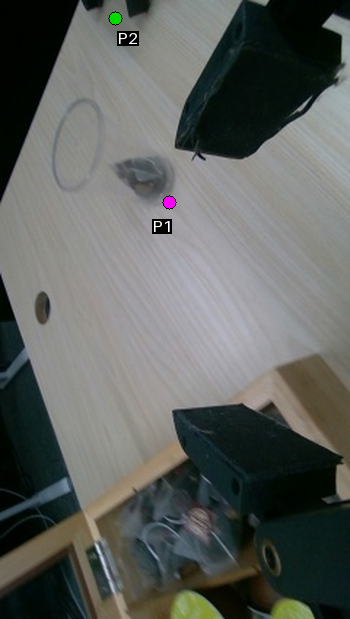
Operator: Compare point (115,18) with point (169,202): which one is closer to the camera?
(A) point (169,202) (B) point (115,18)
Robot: A
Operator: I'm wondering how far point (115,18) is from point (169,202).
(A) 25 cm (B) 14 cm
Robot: A
